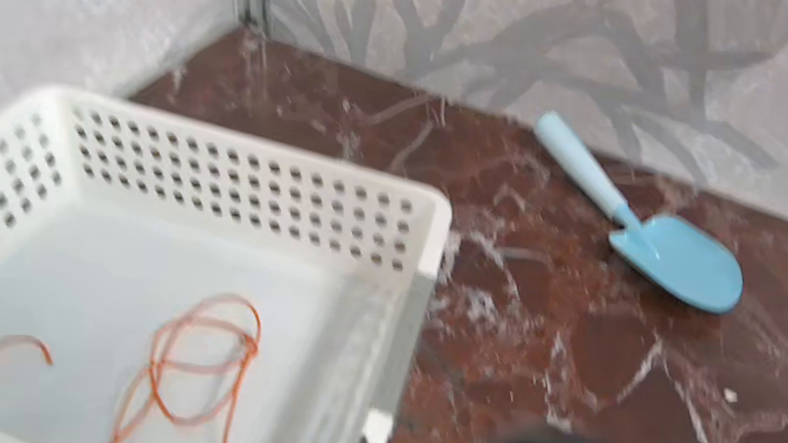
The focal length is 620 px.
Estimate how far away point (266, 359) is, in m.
0.38
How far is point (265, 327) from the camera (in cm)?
39.2
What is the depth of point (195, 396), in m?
0.35
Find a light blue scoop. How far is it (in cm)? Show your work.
Position in the image: (679, 259)
Edges: (548, 154), (737, 304)
Size in pixels = sqrt((737 - 548)^2 + (304 - 154)^2) = 241 px
Actual size: about 17.7 cm
Depth = focal length * actual size / size in pixels = 620 * 17.7 / 241 = 45.5 cm
